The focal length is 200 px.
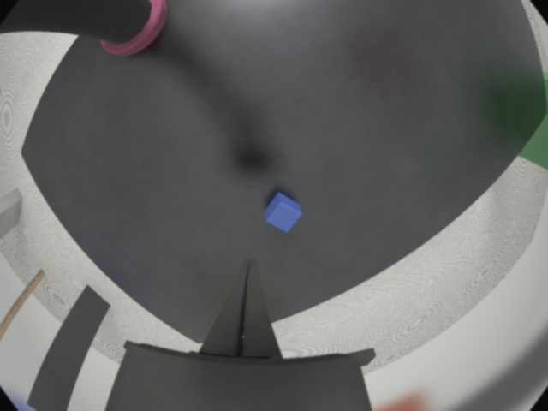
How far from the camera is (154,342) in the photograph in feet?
5.300

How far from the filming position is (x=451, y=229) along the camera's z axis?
1.185m

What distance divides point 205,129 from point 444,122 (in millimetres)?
337

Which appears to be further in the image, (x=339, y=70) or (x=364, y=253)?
(x=364, y=253)

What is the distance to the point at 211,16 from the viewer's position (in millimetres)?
148

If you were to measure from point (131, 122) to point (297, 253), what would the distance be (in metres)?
0.289

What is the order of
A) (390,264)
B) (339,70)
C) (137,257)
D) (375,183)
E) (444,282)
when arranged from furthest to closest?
(444,282), (390,264), (137,257), (375,183), (339,70)

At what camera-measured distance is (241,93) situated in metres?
0.194

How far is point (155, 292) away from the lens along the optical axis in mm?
319

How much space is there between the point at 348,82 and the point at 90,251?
1.635 feet

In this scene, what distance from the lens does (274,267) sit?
0.990ft

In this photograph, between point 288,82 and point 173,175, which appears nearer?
point 288,82

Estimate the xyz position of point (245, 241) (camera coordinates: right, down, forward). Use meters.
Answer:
(-0.040, 0.050, 0.277)

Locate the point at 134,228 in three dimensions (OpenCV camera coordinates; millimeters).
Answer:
(-209, 34, 256)

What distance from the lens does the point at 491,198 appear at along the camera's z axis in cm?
110.0

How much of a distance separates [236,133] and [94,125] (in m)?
0.204

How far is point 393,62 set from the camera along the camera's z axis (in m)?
0.179

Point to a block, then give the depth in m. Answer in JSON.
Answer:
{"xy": [282, 212], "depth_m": 0.226}
